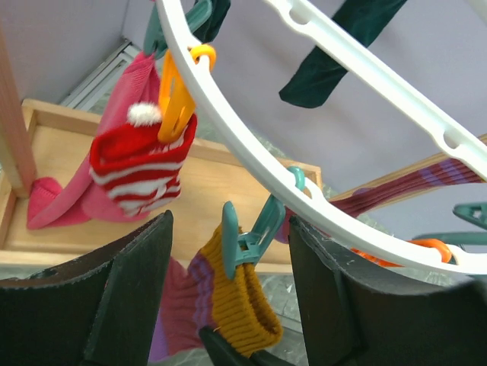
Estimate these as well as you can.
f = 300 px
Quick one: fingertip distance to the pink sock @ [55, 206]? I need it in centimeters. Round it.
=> 31
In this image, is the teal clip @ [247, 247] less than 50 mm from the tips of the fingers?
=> yes
